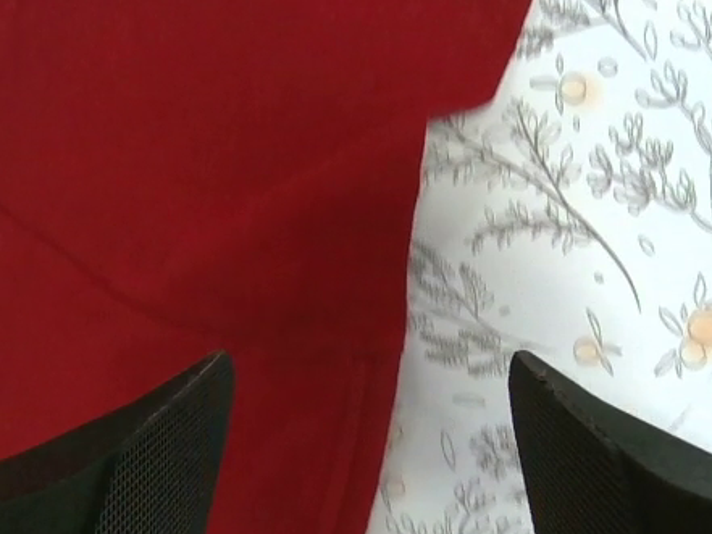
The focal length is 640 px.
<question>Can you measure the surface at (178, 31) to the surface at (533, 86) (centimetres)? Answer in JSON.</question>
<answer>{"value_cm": 12.2}</answer>
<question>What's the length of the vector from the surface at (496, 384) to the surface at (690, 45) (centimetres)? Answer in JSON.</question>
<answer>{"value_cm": 13.3}</answer>
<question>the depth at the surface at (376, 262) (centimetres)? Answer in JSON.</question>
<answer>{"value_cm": 21.7}</answer>
